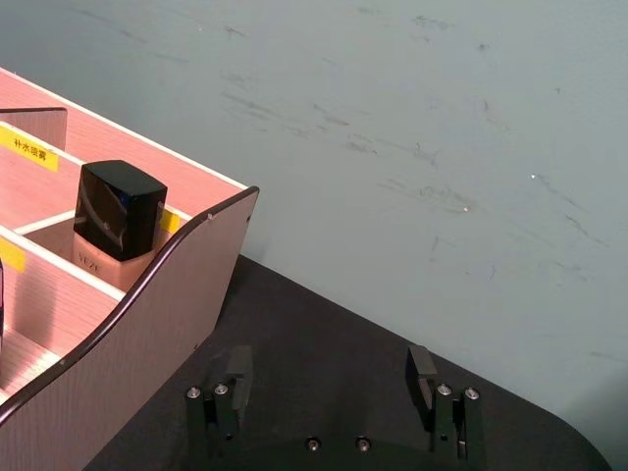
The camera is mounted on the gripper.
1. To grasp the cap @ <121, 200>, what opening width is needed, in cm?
About 4.1cm.
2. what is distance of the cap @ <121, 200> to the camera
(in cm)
About 18.8cm.
